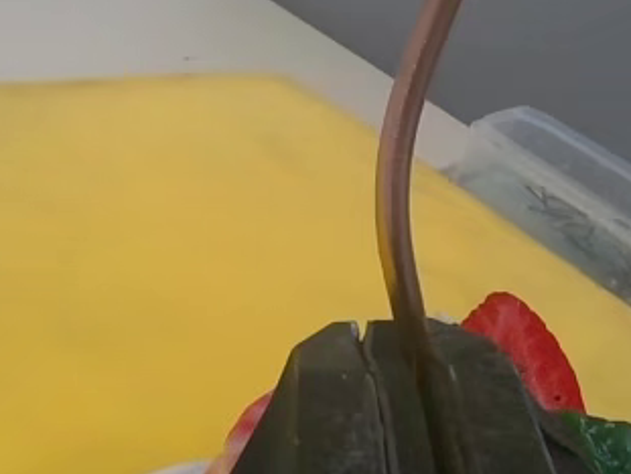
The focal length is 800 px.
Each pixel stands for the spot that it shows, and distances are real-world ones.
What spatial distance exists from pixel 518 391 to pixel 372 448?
0.61 inches

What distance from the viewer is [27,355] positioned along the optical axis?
0.211m

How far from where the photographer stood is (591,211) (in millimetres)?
455

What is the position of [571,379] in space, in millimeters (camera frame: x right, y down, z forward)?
(43, 24, 134)

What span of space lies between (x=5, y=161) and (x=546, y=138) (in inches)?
16.14

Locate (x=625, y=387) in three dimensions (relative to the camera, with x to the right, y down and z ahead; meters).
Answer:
(0.142, 0.069, 0.362)

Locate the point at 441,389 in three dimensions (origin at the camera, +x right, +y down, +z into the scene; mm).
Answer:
(11, 14, 70)

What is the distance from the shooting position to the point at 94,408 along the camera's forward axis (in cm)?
20.5

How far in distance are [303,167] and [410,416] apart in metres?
0.348

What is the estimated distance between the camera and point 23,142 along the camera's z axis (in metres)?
0.309

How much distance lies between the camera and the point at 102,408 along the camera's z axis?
206 mm

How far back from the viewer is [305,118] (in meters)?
0.483

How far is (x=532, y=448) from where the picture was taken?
6.4cm

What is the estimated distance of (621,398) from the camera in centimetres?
35.1

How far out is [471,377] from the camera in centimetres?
7.2
